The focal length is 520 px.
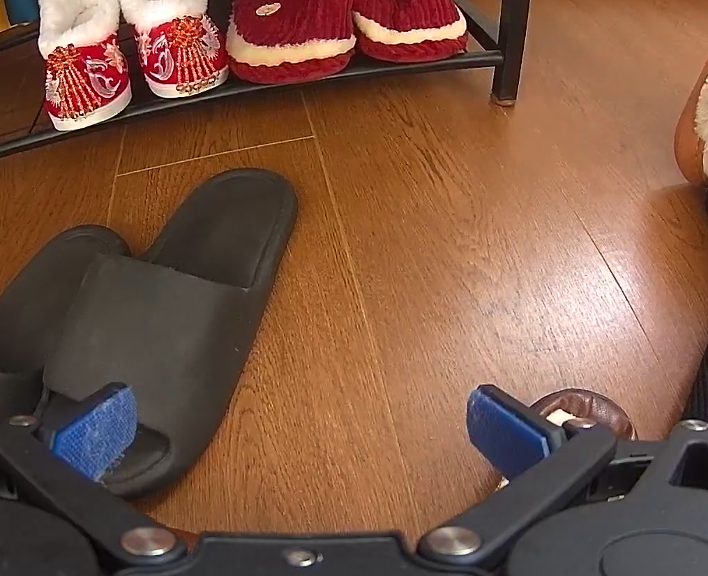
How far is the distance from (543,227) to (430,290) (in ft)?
0.385

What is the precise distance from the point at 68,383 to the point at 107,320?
0.044 metres

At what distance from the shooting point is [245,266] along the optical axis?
35.7cm

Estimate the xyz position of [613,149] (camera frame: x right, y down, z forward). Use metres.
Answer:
(0.266, -0.137, 0.470)

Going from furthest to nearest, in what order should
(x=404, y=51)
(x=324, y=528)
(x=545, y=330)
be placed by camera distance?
(x=404, y=51) → (x=545, y=330) → (x=324, y=528)

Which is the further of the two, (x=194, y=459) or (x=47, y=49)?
(x=47, y=49)

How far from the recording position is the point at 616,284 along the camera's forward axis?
0.367 metres

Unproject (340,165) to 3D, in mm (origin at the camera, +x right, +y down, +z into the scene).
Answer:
(-11, -107, 449)

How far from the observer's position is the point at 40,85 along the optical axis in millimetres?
590

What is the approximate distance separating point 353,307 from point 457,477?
0.136 metres

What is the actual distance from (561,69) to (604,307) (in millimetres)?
356

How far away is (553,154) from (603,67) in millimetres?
237

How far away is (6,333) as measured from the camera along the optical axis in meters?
0.321

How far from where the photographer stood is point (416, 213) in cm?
41.2

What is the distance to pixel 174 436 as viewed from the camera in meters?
0.266

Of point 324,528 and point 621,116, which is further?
point 621,116

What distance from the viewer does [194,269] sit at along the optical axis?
0.357 m

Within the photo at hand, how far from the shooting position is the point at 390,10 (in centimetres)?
43.6

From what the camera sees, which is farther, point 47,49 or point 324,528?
point 47,49

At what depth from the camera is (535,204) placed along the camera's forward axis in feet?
1.373

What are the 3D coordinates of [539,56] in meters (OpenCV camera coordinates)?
(0.239, -0.287, 0.582)

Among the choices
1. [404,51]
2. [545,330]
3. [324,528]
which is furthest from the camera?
[404,51]

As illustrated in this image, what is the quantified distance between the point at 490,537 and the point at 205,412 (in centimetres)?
24.8
